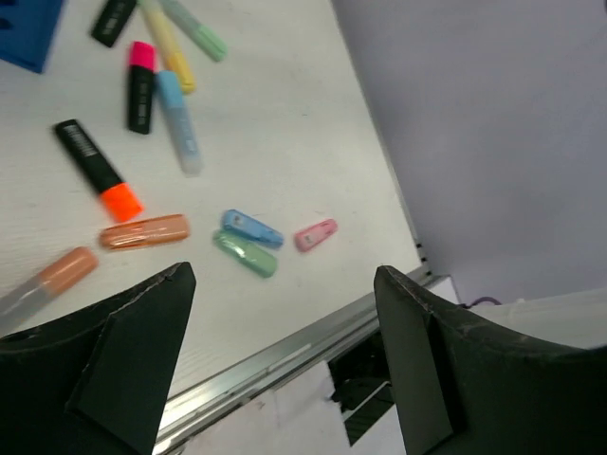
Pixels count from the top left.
fingertip-to-blue marker at (172, 97) distance (inches): 13.5
left or right from the gripper to the orange-capped marker at (117, 196): left
remaining stroke from the fingertips to the pink marker at (315, 234) (inches): 9.5
